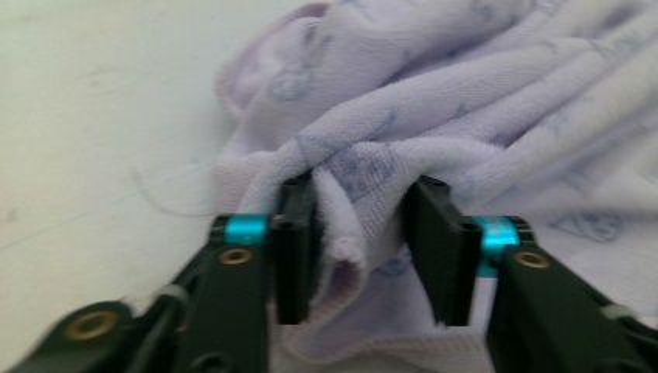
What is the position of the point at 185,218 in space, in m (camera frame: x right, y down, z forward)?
(-0.054, 0.012, 0.126)

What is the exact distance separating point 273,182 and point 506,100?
0.269ft

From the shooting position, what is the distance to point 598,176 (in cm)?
12.3

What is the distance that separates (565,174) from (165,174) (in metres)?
0.153

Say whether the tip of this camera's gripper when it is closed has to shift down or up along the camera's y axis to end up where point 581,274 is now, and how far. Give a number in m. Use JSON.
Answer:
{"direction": "down", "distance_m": 0.020}

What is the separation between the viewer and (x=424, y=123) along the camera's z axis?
10.6 centimetres

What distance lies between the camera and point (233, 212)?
0.110 metres

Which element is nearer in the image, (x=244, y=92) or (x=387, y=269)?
(x=387, y=269)

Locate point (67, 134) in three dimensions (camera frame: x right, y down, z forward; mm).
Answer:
(-112, -22, 143)

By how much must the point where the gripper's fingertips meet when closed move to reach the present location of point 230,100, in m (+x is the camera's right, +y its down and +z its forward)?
(-0.050, -0.042, 0.023)

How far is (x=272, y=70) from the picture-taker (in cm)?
13.6

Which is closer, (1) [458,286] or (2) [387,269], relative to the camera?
(1) [458,286]

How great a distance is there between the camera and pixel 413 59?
123 mm

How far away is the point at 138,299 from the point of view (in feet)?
0.358

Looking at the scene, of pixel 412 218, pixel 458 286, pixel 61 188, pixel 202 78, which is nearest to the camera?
pixel 458 286

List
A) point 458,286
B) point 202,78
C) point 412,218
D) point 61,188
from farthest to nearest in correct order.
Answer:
point 202,78 > point 61,188 > point 412,218 > point 458,286

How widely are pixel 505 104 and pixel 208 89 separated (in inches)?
5.09

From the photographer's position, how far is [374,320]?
0.091 meters

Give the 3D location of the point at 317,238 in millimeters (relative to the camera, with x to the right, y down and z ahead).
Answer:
(-3, 13, 84)

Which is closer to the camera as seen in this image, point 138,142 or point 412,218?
point 412,218

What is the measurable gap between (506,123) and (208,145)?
0.115m

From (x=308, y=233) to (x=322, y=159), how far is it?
28 mm

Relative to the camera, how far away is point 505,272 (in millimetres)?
68

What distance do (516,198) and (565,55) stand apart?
58 millimetres

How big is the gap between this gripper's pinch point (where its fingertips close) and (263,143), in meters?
0.040

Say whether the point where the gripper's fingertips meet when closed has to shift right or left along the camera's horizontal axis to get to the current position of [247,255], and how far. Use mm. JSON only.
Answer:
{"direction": "left", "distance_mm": 26}

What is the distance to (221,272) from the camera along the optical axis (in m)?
0.063
